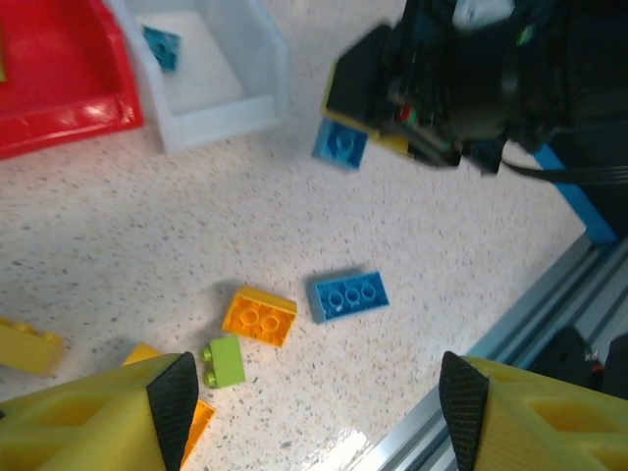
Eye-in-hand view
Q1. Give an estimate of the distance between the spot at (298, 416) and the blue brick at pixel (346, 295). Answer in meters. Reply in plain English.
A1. They're about 0.103 m apart.

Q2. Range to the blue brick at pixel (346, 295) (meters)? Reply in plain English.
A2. Depth: 0.329 m.

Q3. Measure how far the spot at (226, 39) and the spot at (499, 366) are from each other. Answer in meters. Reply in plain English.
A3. roughly 0.397 m

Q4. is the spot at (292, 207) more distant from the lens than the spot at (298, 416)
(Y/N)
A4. Y

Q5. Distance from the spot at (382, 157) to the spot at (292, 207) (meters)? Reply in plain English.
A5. ~0.130 m

